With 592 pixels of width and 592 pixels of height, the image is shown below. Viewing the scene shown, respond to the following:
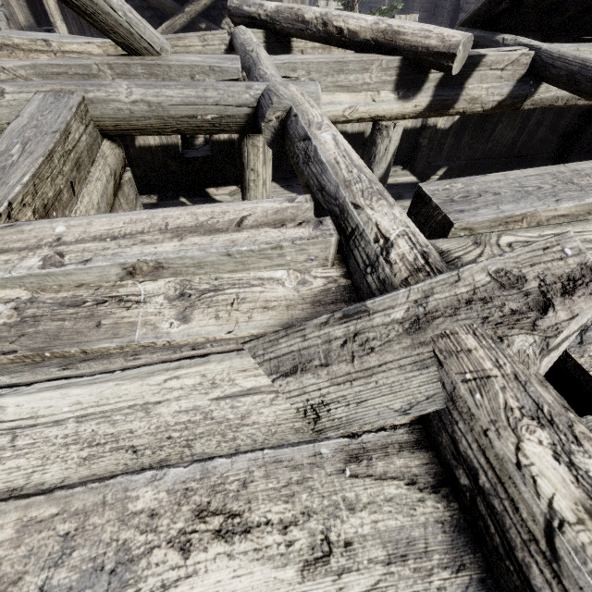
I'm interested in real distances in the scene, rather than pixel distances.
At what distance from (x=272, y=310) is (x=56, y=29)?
646 inches

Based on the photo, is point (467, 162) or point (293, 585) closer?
point (293, 585)

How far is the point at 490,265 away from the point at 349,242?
591mm

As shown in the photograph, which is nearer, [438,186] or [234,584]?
[234,584]

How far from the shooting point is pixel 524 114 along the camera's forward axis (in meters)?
8.05

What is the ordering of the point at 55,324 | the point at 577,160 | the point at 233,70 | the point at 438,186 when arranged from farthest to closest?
the point at 577,160
the point at 233,70
the point at 438,186
the point at 55,324

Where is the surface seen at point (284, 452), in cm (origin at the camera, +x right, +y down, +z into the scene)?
(-3, 45, 86)

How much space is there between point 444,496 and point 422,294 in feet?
1.94

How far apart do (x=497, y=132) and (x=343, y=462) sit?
10.6 meters

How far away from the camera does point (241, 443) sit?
35.8 inches

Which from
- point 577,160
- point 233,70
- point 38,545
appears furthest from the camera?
point 577,160

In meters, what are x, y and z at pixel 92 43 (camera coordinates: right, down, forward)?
(-3.65, -4.51, 5.29)

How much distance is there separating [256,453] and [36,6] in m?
22.2

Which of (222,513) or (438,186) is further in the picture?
(438,186)

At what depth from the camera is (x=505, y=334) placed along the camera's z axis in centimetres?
89

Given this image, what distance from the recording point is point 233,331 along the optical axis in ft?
3.82

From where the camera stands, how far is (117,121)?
2.79m

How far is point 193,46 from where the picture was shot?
557 centimetres

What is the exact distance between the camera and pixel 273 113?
254 centimetres

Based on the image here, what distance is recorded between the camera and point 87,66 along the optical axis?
3.61 meters

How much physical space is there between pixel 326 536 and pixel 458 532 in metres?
0.34

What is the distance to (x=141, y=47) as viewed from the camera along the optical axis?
3727mm

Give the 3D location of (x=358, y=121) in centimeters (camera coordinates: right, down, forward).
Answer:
(103, -289, 491)
